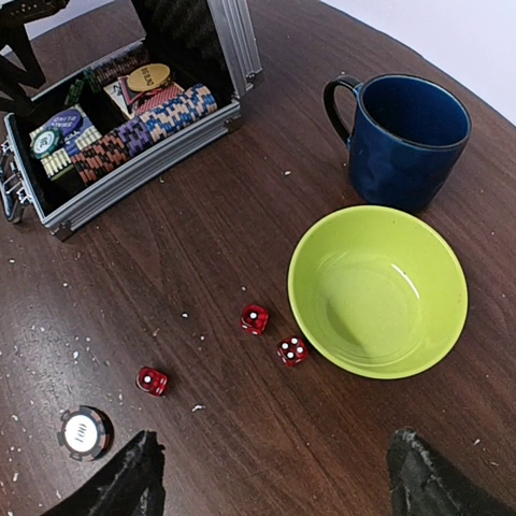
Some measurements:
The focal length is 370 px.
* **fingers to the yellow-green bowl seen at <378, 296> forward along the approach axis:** 150 mm
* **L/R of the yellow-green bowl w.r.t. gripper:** Right
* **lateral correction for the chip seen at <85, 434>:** Left: 129 mm
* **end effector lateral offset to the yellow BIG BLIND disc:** Left: 128 mm
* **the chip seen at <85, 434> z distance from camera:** 207 mm
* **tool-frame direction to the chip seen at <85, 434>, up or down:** Down
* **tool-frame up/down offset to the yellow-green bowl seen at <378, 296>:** Down: 37 mm
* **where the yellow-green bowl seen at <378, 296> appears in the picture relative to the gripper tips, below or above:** Above
